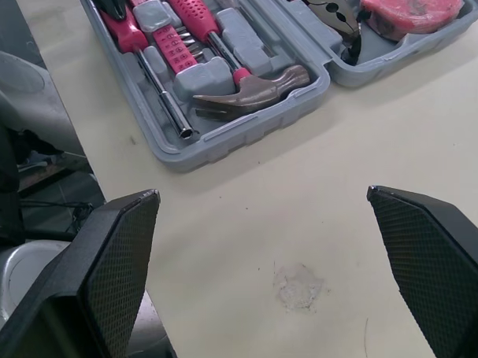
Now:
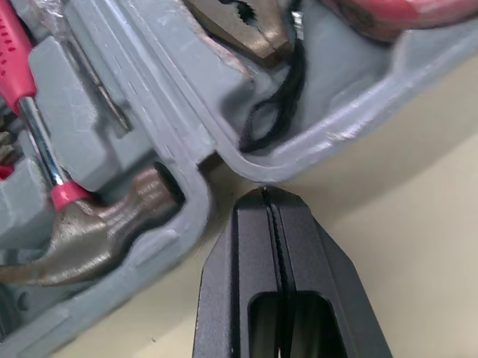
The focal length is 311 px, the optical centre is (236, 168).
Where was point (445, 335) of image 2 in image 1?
[422, 142]
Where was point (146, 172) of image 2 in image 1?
[296, 66]
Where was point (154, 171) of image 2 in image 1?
[301, 66]
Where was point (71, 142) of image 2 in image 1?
[247, 52]
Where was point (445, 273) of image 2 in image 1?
[421, 123]
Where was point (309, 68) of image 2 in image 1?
[363, 45]
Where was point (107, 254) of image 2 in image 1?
[273, 97]
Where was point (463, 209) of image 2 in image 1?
[426, 103]
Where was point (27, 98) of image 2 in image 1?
[212, 32]
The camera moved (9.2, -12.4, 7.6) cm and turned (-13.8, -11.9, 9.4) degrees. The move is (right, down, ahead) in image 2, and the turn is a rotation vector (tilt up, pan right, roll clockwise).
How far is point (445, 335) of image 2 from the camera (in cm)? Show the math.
Same point in image 1: (422, 142)
Lens distortion: small
With the camera's turn undone = (422, 142) rotated by (13.8, 11.9, -9.4) degrees = (526, 7)
Shift in y = 7 - 335 = -328 px
Pixels from centre = 7 - 168 = -161 px
Depth = (focal length * move down - pixels from centre * move ahead) / shift = (311 * (-12.4) - (-161) * 7.6) / (-328) = (-3856.4 - (-1223.6)) / (-328) = -2632.8 / (-328) = 8.0 cm
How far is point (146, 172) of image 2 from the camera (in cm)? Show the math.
Same point in image 1: (296, 66)
Lens distortion: small
With the camera's turn undone = (296, 66) rotated by (13.8, 11.9, -9.4) degrees = (351, -53)
Shift in y = -53 - 172 = -225 px
Pixels from centre = -53 - 168 = -221 px
Depth = (focal length * move down - pixels from centre * move ahead) / shift = (311 * (-12.4) - (-221) * 7.6) / (-225) = (-3856.4 - (-1679.6)) / (-225) = -2176.8 / (-225) = 9.7 cm
